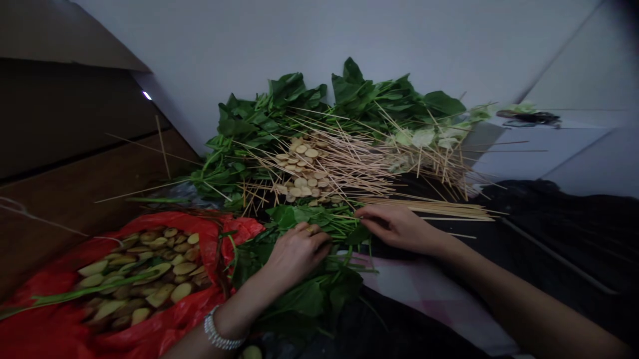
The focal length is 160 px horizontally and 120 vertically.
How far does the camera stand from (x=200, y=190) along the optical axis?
413 mm

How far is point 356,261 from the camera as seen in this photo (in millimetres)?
288

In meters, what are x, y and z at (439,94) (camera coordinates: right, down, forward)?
(0.301, -0.306, 0.410)

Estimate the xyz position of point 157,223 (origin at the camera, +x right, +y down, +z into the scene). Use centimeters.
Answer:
(-36.9, 12.1, 34.2)

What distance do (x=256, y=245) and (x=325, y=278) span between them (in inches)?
6.08

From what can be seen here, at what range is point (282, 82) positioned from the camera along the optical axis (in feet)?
1.332

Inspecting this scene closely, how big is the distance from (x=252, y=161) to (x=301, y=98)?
0.891ft

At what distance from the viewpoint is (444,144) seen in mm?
407

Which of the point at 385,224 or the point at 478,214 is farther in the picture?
the point at 478,214

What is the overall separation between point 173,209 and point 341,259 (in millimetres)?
436

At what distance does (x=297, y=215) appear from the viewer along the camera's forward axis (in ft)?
1.112

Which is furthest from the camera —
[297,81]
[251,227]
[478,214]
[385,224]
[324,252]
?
[297,81]

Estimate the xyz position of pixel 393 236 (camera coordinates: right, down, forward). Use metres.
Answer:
(0.095, 0.101, 0.217)

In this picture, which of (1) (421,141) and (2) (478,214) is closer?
(2) (478,214)

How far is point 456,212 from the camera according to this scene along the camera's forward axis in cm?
37.4

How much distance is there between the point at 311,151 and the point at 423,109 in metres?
0.336

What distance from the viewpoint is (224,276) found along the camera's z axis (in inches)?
10.11

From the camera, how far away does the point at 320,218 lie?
1.092 feet

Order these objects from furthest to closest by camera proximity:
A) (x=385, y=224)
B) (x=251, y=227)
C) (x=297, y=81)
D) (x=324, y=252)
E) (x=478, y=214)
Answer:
(x=297, y=81) → (x=478, y=214) → (x=251, y=227) → (x=324, y=252) → (x=385, y=224)

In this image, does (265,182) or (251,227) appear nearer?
(251,227)

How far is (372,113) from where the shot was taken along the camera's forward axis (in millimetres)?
448

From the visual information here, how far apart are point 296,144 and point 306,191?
0.168 metres

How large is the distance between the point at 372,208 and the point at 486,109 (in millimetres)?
488
